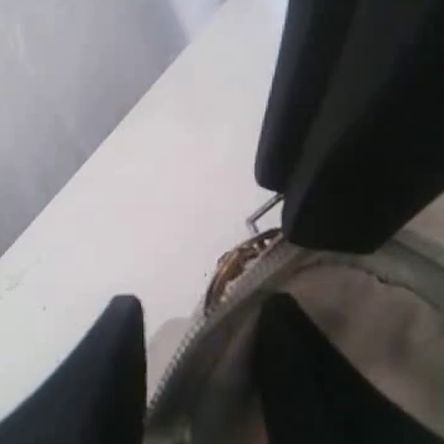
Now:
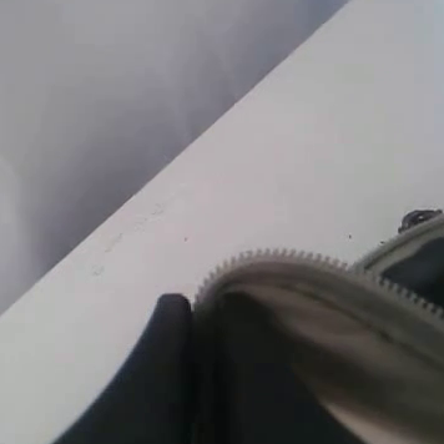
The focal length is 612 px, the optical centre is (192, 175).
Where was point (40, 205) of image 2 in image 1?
out of view
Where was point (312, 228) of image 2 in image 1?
[168, 275]
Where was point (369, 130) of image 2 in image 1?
[213, 169]
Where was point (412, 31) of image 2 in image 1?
[241, 72]
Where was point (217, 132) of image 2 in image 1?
[69, 193]
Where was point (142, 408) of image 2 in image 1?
on the gripper
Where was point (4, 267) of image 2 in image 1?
out of view
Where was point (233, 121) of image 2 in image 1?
[84, 179]
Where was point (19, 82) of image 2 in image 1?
out of view
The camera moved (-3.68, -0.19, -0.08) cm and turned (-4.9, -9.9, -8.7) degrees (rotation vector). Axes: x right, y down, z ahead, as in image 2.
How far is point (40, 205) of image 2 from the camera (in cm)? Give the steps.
Match in image 1: out of view, so can't triangulate
Depth ≈ 54.0 cm
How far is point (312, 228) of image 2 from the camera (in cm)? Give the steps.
Match in image 1: (168, 275)
Lens distortion: small
Without the rotation = (168, 275) rotated by (4.9, 9.9, 8.7) degrees = (263, 226)
Parallax in x = 263 − 312 = -49 px
Pixels from centre = 263 − 192 = 71 px
Depth = (focal length × move right − pixels from centre × move ahead) ÷ parallax = (612 × (-3.68) − 71 × (-0.08)) ÷ (-49) = (-2252.16 − (-5.68)) ÷ (-49) = -2246.48 ÷ (-49) = 45.8 cm
